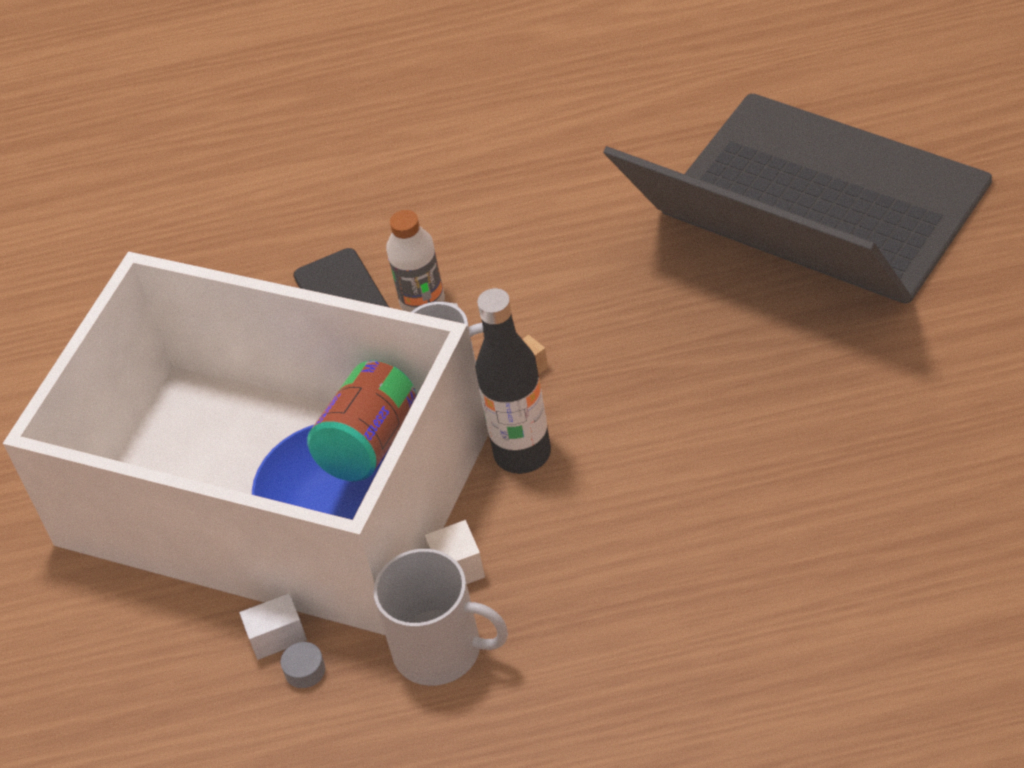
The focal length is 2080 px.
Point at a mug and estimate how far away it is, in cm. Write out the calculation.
Location: (426, 598)
Opposite edges: (389, 562), (468, 669)
Apparent size = sqrt((468 - 389)**2 + (669 - 562)**2) = 133 px
Actual size ~ 12.7 cm
Distance from the camera = focal length * actual size / apparent size = 2080 * 12.7 / 133 = 198.6 cm
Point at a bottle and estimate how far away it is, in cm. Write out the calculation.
Location: (413, 262)
Opposite edges: (390, 264), (435, 253)
Apparent size = sqrt((435 - 390)**2 + (264 - 253)**2) = 46 px
Actual size ~ 5.0 cm
Distance from the camera = focal length * actual size / apparent size = 2080 * 5.0 / 46 = 226.1 cm
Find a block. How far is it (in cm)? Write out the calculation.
Location: (273, 626)
Opposite edges: (248, 636), (297, 617)
Apparent size = sqrt((297 - 248)**2 + (636 - 617)**2) = 53 px
Actual size ~ 5.0 cm
Distance from the camera = focal length * actual size / apparent size = 2080 * 5.0 / 53 = 196.2 cm
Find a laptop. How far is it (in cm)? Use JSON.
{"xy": [820, 188], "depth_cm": 230.5}
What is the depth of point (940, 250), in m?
2.23
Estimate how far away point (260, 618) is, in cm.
199.8
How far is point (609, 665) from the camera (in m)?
1.96
